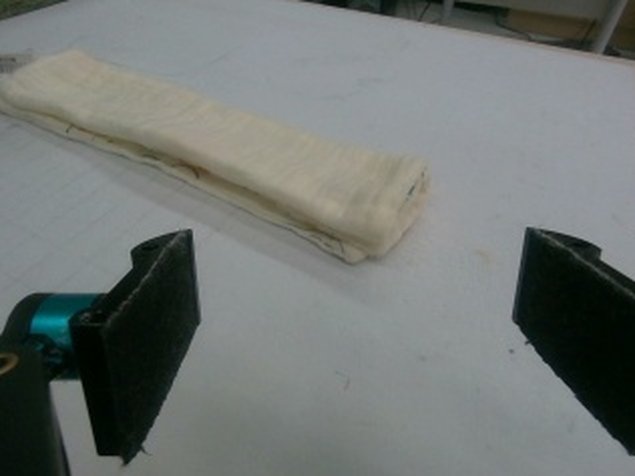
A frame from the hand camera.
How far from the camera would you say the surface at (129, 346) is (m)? 0.072
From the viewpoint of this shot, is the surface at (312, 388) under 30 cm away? yes
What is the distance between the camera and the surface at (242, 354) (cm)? 17.3
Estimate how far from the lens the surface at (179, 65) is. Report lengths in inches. 14.7
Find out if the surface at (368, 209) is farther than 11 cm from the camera yes
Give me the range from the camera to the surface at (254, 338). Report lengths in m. 0.179
